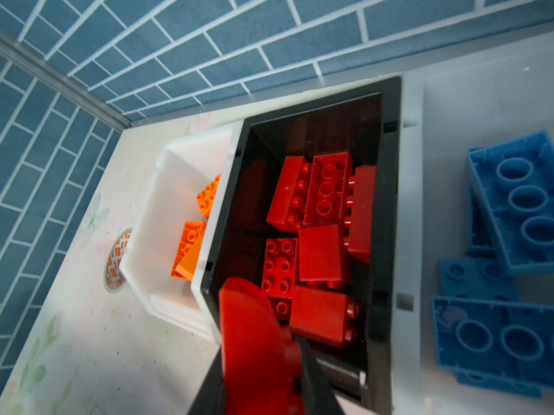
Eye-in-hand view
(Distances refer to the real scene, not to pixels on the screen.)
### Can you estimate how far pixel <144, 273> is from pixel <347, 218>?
8.4in.

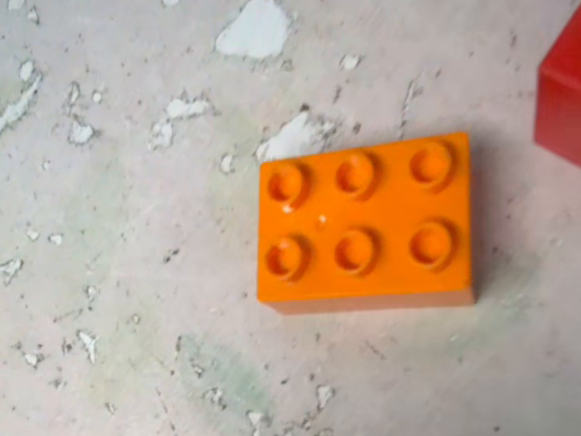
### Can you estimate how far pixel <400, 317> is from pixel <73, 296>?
4.0in.

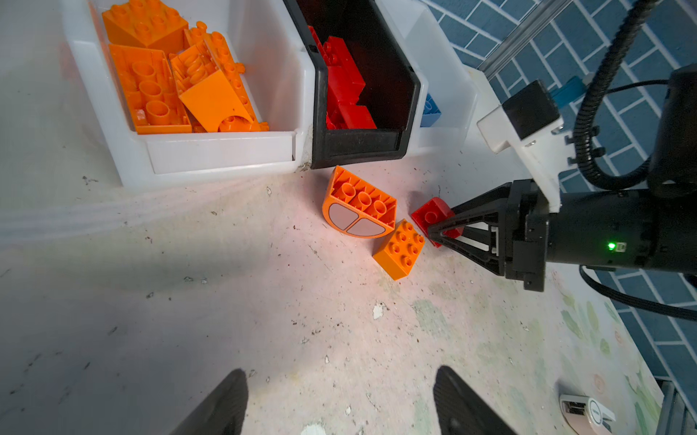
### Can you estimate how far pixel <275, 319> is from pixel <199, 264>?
2.5in.

